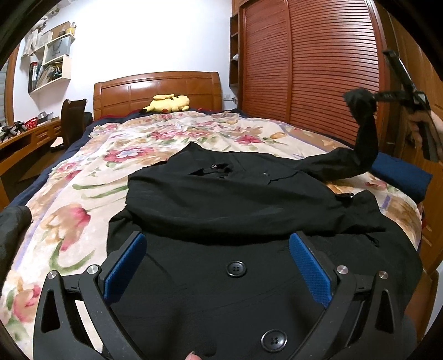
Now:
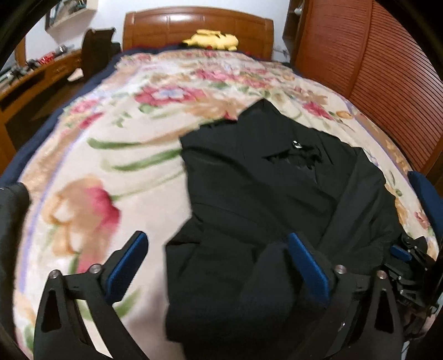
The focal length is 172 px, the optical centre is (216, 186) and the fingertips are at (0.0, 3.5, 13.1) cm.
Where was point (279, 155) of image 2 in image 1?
[194, 174]
